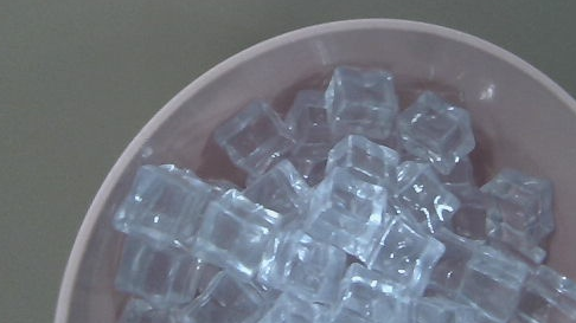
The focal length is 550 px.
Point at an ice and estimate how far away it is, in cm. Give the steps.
Pixel: (360, 97)
Opposite edges: (326, 101), (397, 104)
Size in pixels = √((397 - 326)² + (104 - 101)²) = 71 px
Physical size ≈ 2.9 cm
Depth = focal length × physical size / size in pixels = 550 × 2.9 / 71 = 22.5 cm
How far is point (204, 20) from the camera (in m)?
0.27
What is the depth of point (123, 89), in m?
0.26
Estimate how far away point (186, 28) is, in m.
0.27
